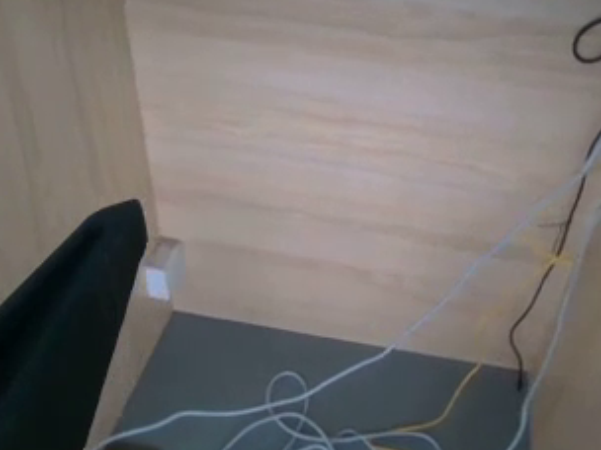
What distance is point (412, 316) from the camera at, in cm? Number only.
128.3
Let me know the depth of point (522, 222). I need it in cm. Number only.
107.5
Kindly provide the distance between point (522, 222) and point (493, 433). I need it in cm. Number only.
42.1
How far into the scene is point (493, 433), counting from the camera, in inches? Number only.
47.5
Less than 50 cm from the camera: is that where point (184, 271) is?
No.
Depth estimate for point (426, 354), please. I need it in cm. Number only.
133.4
